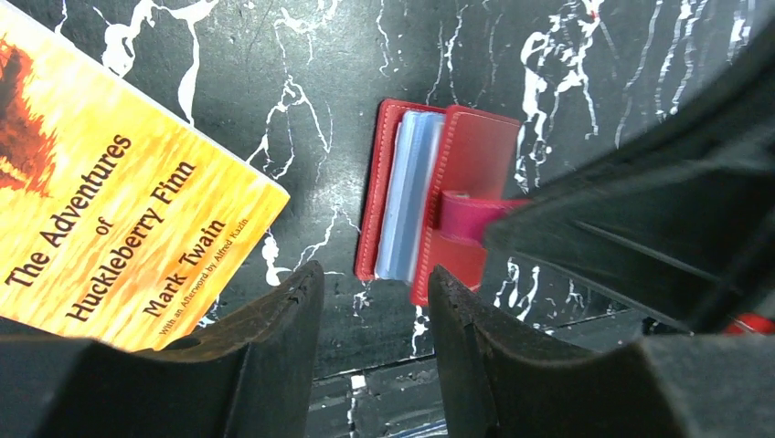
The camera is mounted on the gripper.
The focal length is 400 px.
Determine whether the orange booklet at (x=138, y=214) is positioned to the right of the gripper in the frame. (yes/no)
no

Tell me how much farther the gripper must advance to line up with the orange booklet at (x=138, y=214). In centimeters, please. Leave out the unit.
2.5

